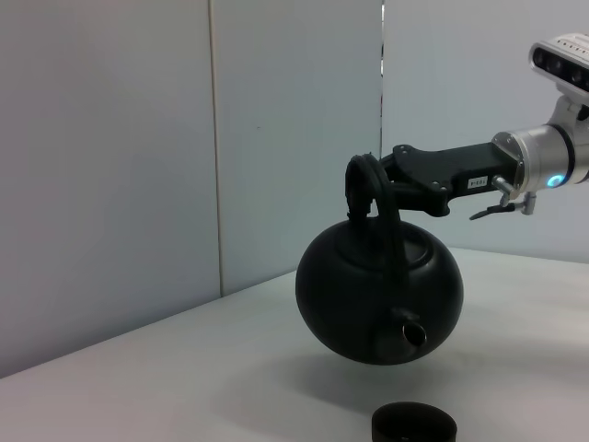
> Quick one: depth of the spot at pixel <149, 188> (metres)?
0.607 m
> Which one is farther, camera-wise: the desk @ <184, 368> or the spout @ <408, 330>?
the desk
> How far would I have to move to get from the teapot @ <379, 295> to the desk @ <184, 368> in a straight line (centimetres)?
21.7 cm
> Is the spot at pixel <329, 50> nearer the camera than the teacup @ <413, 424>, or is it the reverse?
the teacup @ <413, 424>
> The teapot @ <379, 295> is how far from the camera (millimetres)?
376 mm
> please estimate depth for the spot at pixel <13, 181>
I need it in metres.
0.494 m
